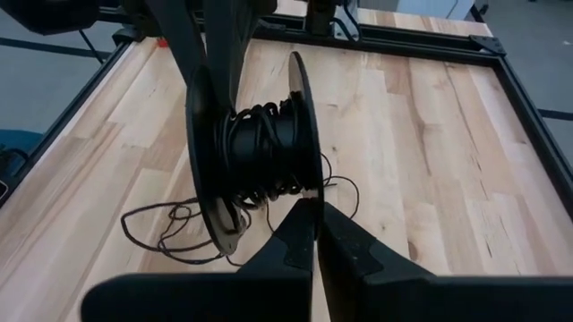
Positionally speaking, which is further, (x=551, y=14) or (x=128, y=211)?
(x=551, y=14)

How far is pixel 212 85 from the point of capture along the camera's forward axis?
0.356 ft

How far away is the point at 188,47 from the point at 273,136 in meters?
0.046

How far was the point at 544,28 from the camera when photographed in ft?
7.316

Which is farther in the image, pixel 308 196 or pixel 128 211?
pixel 128 211

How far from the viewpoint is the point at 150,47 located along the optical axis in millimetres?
551

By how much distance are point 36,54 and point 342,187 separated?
208.8 cm

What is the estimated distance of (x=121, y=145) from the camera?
1.341ft

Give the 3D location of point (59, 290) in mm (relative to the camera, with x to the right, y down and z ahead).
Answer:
(-234, 132, 294)

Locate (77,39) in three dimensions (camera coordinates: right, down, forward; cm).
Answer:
(-129.3, -75.5, 176.2)

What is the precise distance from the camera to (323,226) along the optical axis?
8.6cm

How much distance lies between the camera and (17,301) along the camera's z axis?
28.7 cm

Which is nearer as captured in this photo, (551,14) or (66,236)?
(66,236)

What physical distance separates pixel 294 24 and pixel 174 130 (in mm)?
348

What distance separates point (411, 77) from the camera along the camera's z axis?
1.788 ft

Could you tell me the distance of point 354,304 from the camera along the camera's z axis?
0.063 metres

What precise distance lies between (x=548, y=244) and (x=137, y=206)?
51.4 centimetres

